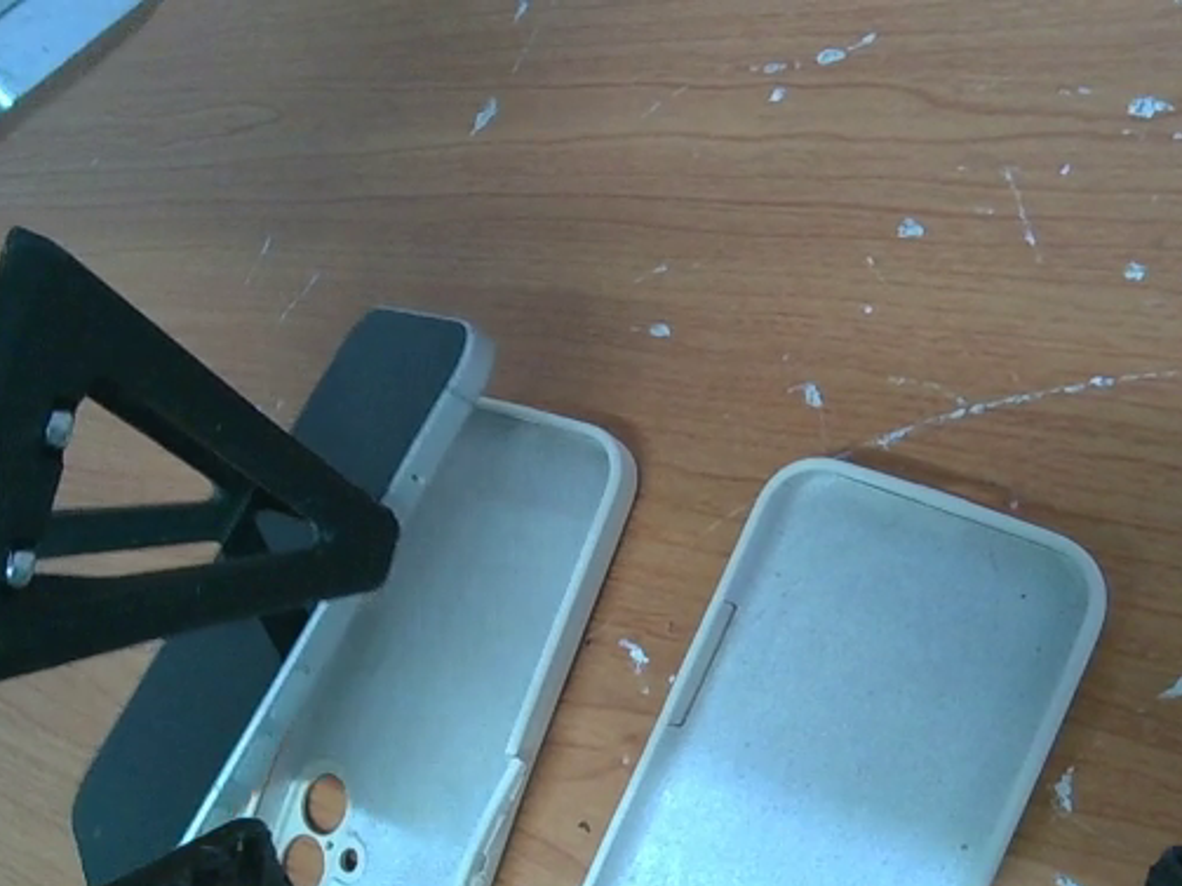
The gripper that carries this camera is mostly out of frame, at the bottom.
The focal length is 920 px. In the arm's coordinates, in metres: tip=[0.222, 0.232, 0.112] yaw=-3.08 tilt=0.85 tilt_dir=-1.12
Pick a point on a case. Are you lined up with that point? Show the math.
Case: pixel (809, 835)
Where the gripper would land if lowered straight down: (918, 849)
Gap right in the image: about -0.023 m
Gap up in the image: about 0.002 m
Image right, in the arm's axes = (cos(yaw), sin(yaw)) = (cos(-3.08), sin(-3.08)) = (-0.998, -0.062)
Image up, in the arm's axes = (-sin(yaw), cos(yaw)) = (0.062, -0.998)
Move = gap right * image right + gap up * image up = -0.023 * (-0.998, -0.062) + 0.002 * (0.062, -0.998) = (0.023, -0.001) m
New position = tip + move = (0.222, 0.232) + (0.023, -0.001) = (0.245, 0.231) m
Distance to move = sqrt(0.023^2 + (-0.001)^2) = 0.023 m
Lined up (within 0.02 m)? 0.023 >= 0.02, so no
